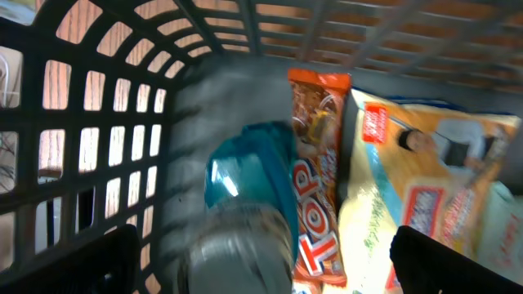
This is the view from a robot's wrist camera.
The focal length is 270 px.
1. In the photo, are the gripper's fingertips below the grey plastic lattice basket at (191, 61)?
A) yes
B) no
A)
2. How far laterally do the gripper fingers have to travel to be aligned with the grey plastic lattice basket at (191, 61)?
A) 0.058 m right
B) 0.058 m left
B)
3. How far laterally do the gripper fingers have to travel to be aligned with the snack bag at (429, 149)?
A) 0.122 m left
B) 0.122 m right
B)
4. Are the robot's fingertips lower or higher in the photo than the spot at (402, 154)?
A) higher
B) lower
B)
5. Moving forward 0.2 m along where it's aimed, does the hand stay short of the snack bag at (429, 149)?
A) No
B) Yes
A)
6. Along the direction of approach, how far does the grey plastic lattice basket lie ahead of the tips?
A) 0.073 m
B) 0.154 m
B)
